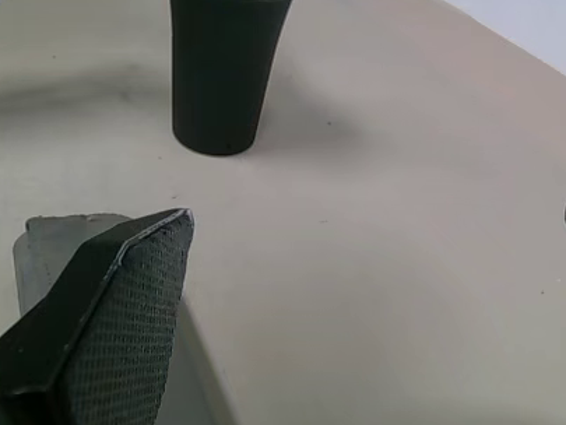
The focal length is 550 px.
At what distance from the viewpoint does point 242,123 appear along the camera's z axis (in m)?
0.352

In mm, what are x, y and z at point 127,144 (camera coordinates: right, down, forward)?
(-97, -43, 354)

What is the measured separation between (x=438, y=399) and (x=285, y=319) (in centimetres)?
7.9

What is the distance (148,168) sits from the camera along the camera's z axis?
0.340 metres

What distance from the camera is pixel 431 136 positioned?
1.407 feet

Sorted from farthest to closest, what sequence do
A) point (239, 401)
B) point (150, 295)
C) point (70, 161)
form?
point (70, 161) > point (239, 401) > point (150, 295)

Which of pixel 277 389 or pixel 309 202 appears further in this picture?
pixel 309 202

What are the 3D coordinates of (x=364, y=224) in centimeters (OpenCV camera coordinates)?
(4.9, 0.7, 32.8)

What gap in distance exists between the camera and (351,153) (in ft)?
1.266

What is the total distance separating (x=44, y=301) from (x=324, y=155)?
318mm

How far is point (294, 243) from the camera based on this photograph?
1.008 ft

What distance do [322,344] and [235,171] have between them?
5.38 inches

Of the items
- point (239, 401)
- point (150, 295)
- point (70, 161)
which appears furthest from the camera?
point (70, 161)

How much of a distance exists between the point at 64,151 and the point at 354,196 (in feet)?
0.583

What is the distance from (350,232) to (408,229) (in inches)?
1.51

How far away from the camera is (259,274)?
0.940ft

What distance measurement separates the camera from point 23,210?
0.299 meters

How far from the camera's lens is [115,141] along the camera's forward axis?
1.157 ft

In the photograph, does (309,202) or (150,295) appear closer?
(150,295)

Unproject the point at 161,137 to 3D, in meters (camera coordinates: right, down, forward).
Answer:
(-0.079, -0.049, 0.365)

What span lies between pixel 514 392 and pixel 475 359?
0.023 m

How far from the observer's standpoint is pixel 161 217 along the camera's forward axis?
0.317 ft

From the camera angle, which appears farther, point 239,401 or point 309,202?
point 309,202
